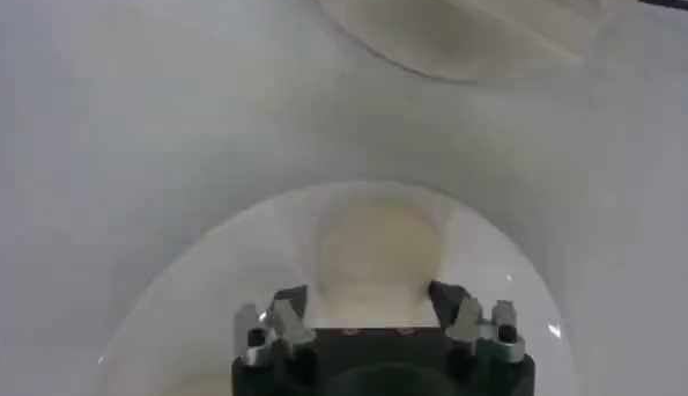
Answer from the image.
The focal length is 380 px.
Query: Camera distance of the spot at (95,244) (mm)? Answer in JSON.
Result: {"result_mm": 203}
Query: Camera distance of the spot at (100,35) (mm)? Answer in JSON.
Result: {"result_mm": 212}
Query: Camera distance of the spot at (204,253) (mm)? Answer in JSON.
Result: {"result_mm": 214}
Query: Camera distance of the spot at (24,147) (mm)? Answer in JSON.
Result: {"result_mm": 199}
